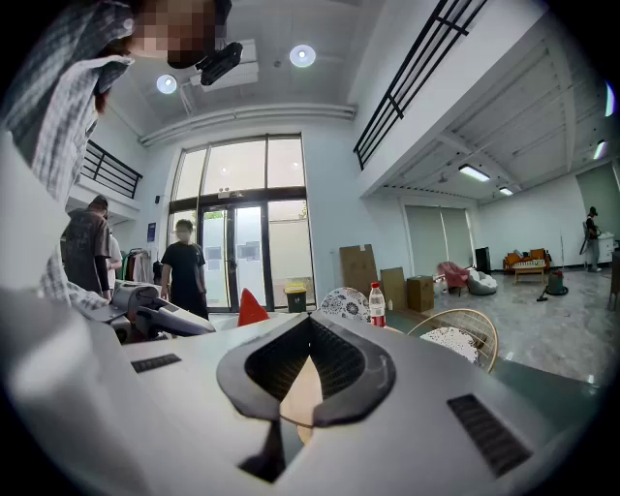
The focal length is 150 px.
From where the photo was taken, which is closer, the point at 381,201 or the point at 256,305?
the point at 256,305

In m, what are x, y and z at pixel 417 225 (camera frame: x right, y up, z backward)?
(2.572, 0.432, -3.052)

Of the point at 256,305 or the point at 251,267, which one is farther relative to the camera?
the point at 251,267

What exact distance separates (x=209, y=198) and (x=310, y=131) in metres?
2.809

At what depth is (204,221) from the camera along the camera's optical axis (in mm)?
2813

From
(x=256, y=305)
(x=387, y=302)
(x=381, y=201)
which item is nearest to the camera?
(x=256, y=305)

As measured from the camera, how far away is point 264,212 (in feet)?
9.758

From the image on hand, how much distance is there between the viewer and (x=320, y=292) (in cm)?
264.1

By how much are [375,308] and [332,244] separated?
225.4 cm

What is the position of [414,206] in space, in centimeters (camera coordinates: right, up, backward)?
(256.1, 89.6, -310.9)

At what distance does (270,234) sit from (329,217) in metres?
1.247

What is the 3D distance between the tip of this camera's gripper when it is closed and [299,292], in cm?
248.0

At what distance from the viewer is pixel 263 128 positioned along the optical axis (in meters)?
2.894

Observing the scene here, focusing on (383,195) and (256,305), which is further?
(383,195)

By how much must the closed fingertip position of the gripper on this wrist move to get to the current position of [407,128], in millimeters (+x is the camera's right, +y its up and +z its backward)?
(1218, 1485, -1233)

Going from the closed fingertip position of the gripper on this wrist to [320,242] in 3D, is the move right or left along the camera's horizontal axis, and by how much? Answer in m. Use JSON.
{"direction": "right", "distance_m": 0.198}

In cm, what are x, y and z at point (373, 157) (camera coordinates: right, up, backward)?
(111.1, 150.6, -223.8)

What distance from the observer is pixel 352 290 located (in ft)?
3.342

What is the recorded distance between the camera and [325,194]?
286.3 cm

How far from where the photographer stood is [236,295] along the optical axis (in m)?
2.704

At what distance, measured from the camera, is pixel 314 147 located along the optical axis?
2973mm

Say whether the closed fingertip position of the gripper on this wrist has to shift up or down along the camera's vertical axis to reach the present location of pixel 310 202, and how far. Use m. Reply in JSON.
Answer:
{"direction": "up", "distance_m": 0.848}

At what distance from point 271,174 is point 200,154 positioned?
2.096 metres

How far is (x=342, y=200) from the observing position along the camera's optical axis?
2872 millimetres

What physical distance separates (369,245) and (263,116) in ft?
11.962

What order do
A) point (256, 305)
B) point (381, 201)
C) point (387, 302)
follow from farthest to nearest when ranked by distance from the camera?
point (381, 201), point (387, 302), point (256, 305)

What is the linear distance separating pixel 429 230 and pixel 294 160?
3.748 meters
